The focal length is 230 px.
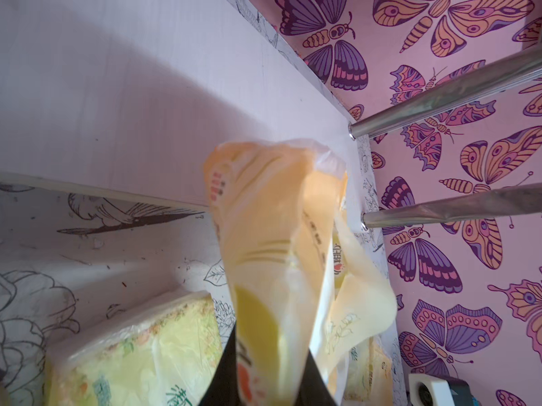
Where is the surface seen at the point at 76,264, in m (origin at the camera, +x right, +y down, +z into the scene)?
(-0.130, 0.039, 0.152)

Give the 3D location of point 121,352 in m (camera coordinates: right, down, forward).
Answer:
(-0.088, 0.083, 0.134)

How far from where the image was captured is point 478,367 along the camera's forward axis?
1.751 feet

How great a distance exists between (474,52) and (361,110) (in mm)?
258

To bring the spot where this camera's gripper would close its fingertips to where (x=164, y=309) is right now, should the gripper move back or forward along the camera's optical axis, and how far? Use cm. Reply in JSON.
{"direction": "forward", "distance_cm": 6.0}

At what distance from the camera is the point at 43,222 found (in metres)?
0.142

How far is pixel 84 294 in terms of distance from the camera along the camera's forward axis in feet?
0.501

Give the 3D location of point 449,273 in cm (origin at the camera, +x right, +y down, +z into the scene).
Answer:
(45.6, 16.8, 59.3)

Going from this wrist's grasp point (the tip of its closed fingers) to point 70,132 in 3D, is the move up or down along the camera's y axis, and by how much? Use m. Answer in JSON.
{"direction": "up", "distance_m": 0.081}

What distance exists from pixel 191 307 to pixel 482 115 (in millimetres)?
778

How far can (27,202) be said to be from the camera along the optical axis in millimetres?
139

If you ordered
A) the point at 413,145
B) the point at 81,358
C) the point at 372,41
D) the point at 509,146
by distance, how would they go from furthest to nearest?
the point at 413,145, the point at 509,146, the point at 372,41, the point at 81,358

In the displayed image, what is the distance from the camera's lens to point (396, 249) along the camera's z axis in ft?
2.241

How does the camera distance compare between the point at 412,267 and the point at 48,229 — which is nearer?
the point at 48,229

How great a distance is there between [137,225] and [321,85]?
47.8cm

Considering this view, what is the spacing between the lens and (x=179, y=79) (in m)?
0.149

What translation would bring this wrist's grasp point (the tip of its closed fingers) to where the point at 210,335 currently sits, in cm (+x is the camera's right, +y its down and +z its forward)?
(-4.6, 4.6, 7.9)

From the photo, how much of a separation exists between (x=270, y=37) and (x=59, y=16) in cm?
34.8

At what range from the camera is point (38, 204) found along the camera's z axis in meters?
0.142

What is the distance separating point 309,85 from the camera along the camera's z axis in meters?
0.317

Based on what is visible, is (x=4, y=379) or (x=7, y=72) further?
(x=4, y=379)

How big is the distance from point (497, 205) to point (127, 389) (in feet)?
1.319

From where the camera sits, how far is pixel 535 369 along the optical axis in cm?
47.9

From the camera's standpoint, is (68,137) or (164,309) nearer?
(68,137)

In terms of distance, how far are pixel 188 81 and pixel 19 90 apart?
85mm

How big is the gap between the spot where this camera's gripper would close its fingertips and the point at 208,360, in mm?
107

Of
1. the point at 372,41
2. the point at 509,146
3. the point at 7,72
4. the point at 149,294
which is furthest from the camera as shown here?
the point at 509,146
